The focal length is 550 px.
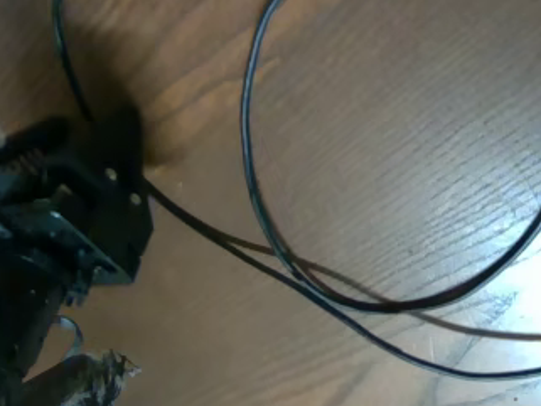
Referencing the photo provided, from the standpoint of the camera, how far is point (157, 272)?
1.274 ft

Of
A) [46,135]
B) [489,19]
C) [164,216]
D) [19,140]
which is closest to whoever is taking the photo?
[489,19]

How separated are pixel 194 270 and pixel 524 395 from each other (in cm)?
22.4

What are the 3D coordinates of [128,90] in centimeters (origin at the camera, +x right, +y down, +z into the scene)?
(-8.2, -6.7, 34.3)

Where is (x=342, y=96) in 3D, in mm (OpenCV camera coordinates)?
(39, -56, 289)

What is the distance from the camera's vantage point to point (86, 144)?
286 millimetres

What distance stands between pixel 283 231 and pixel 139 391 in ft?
0.655

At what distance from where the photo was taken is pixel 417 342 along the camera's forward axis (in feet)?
1.068

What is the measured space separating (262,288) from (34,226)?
142 mm

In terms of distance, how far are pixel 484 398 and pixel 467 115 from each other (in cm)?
17.8

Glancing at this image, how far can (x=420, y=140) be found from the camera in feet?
0.918

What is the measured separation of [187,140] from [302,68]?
3.43 inches

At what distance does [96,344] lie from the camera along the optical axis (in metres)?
0.442

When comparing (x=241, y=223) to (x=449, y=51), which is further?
(x=241, y=223)

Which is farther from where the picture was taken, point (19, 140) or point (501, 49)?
point (19, 140)

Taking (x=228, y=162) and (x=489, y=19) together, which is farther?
(x=228, y=162)

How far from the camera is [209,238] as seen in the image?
0.358 metres

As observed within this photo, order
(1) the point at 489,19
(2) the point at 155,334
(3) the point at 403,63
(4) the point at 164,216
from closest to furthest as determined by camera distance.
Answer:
(1) the point at 489,19 < (3) the point at 403,63 < (4) the point at 164,216 < (2) the point at 155,334

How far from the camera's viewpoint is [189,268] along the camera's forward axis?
37.7 cm

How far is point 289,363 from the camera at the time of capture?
373mm

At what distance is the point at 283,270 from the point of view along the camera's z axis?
0.346 metres

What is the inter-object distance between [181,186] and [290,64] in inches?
4.26

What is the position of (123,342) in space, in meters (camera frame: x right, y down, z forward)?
(-0.106, 0.104, 0.429)
